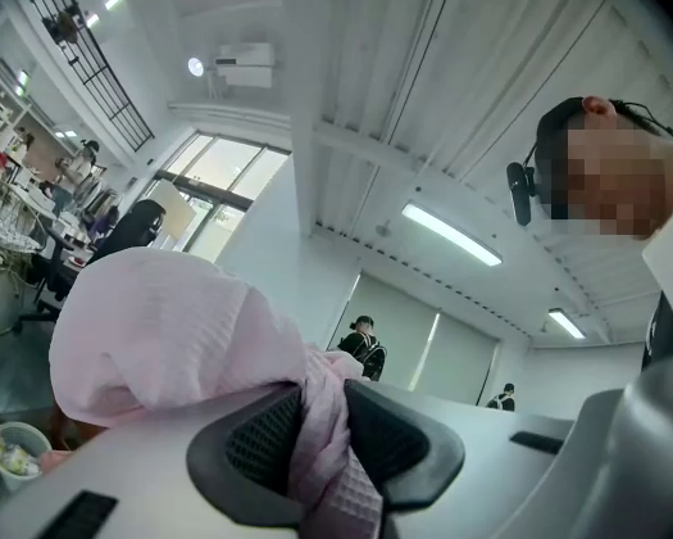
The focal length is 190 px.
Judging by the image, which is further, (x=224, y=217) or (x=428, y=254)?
(x=224, y=217)

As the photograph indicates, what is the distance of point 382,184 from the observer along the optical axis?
2171 millimetres

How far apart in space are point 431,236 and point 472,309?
2.21 meters

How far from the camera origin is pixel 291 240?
3.45 meters

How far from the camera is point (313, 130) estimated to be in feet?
5.31

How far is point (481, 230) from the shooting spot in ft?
6.66

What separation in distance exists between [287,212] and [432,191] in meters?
2.61

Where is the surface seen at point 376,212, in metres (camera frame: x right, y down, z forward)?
(0.551, -0.793, 2.645)

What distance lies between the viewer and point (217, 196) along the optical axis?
3799 mm

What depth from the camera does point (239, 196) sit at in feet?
12.67

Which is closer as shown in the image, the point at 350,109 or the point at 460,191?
the point at 350,109

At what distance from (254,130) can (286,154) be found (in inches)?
42.50

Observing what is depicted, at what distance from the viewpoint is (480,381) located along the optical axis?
326.3cm

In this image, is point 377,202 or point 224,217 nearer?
point 377,202

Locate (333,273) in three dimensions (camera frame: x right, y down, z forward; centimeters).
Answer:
(-4.4, 7.7, 338.6)

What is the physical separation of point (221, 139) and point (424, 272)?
20.636 feet

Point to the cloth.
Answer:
(157, 334)

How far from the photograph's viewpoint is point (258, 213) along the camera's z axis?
3.53m
